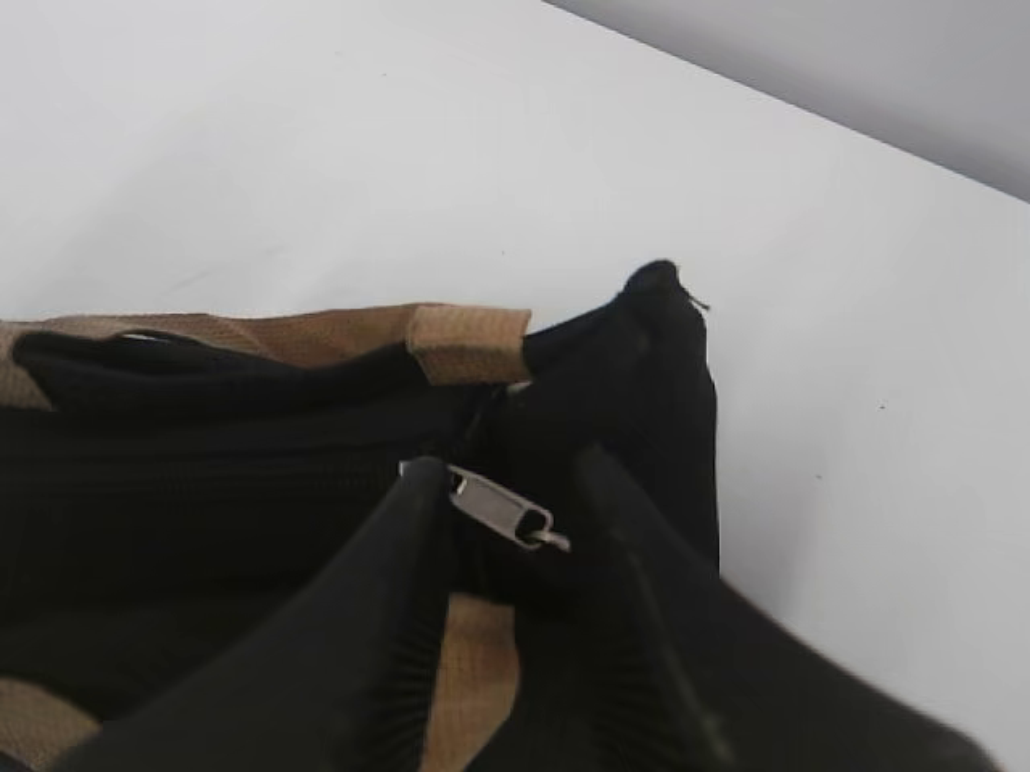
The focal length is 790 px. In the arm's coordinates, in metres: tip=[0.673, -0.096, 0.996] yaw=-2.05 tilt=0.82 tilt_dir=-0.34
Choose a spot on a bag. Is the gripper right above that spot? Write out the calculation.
Bag: at (309, 620)
Where the gripper would land: (580, 612)
Offset right in the picture: about -0.014 m
Offset up in the picture: about -0.016 m
Picture right, in the arm's axes = (cos(yaw), sin(yaw)) = (cos(-2.05), sin(-2.05)) = (-0.461, -0.887)
Picture up, in the arm's axes = (-sin(yaw), cos(yaw)) = (0.887, -0.461)
Move = offset right * picture right + offset up * picture up = -0.014 * (-0.461, -0.887) + (-0.016) * (0.887, -0.461) = (-0.008, 0.020) m
New position = tip + move = (0.673, -0.096) + (-0.008, 0.020) = (0.665, -0.076) m
Distance to move = sqrt((-0.008)^2 + 0.020^2) = 0.022 m
Lined up (within 0.02 m)? 0.022 >= 0.02, so no
